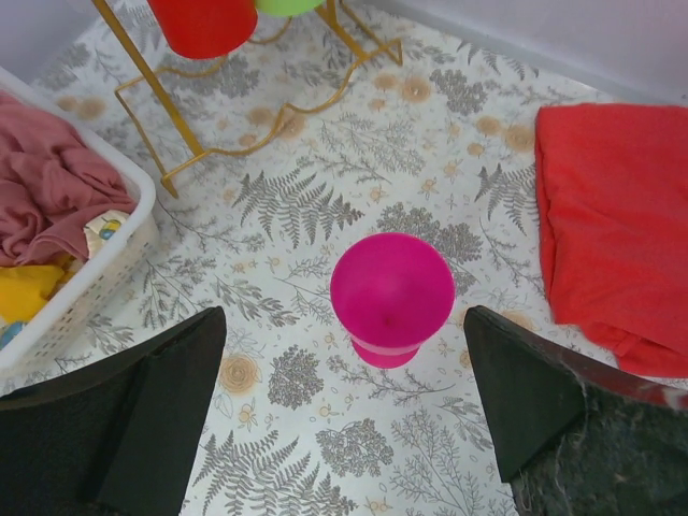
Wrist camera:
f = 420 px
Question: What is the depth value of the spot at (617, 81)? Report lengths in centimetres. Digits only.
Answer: 54.0

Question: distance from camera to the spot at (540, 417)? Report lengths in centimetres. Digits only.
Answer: 9.3

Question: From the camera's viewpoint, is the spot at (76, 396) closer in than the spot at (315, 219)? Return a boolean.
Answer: True

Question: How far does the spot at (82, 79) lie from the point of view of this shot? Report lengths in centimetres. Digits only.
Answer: 59.4

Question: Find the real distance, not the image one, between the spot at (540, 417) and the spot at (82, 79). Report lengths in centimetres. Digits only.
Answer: 72.0

